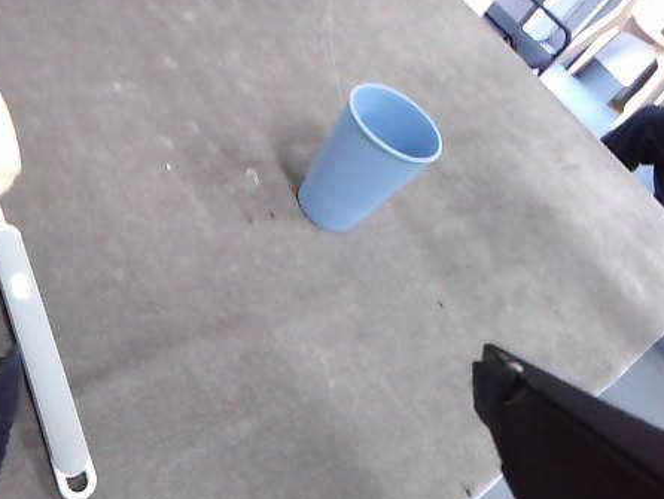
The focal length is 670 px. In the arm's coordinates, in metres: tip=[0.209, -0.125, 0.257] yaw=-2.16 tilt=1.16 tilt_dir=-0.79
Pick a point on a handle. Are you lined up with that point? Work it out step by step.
Handle: at (69, 455)
Spot straight below the gripper: below the picture
Error right in the picture ≈ 0.004 m
Error up in the picture ≈ 0.087 m
Picture right, in the arm's axes = (cos(yaw), sin(yaw)) = (cos(-2.16), sin(-2.16)) = (-0.556, -0.831)
Picture up, in the arm's axes = (-sin(yaw), cos(yaw)) = (0.831, -0.556)
Move = error right · picture right + error up · picture up = 0.004 · (-0.556, -0.831) + 0.087 · (0.831, -0.556) = (0.070, -0.052) m
Target = tip + move = (0.209, -0.125) + (0.070, -0.052) = (0.279, -0.177) m
Distance to move = √(0.070² + (-0.052)²) = 0.087 m
Lined up (within 0.02 m)? 0.087 ≥ 0.02, so no
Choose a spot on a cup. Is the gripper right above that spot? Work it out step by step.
Cup: at (396, 127)
Spot straight below the gripper: below the picture
Error right in the picture ≈ 0.195 m
Error up in the picture ≈ 0.358 m
Picture right, in the arm's axes = (cos(yaw), sin(yaw)) = (cos(-2.16), sin(-2.16)) = (-0.556, -0.831)
Picture up, in the arm's axes = (-sin(yaw), cos(yaw)) = (0.831, -0.556)
Move = error right · picture right + error up · picture up = 0.195 · (-0.556, -0.831) + 0.358 · (0.831, -0.556) = (0.189, -0.361) m
Target = tip + move = (0.209, -0.125) + (0.189, -0.361) = (0.398, -0.486) m
Distance to move = √(0.189² + (-0.361)²) = 0.407 m
Lined up (within 0.02 m)? 0.407 ≥ 0.02, so no
